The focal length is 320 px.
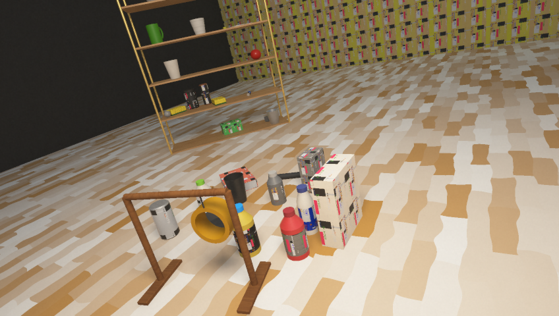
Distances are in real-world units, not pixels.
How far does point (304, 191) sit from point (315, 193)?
0.083 metres

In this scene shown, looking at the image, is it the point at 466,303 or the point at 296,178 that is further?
the point at 296,178

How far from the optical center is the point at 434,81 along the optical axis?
2.344m

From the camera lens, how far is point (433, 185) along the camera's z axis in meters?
1.039

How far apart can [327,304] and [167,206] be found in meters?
0.607

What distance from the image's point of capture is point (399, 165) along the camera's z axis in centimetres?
121.9

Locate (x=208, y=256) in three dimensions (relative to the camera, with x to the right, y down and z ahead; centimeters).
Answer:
(-20.6, 28.7, 93.6)

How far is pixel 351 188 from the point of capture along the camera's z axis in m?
0.880

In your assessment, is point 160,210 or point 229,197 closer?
point 229,197

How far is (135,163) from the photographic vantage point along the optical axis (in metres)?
1.982

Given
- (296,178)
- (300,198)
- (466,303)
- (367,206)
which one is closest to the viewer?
(466,303)

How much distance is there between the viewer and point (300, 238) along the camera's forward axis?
0.816 metres

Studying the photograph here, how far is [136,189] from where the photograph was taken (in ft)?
5.118

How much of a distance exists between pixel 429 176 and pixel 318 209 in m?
0.500

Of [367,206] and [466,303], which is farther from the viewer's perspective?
[367,206]

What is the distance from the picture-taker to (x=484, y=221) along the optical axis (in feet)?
2.715

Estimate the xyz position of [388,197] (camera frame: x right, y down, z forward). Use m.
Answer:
(0.349, 0.126, 1.030)

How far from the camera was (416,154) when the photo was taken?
127.6 centimetres

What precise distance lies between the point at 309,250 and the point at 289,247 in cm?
6.3

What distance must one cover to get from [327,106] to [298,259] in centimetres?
161.6

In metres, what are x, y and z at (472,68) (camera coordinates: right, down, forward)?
(1.477, -0.682, 2.455)

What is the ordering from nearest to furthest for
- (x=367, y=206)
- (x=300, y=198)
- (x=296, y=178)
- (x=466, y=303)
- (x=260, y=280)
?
1. (x=466, y=303)
2. (x=260, y=280)
3. (x=300, y=198)
4. (x=367, y=206)
5. (x=296, y=178)

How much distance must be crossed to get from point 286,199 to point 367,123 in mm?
842
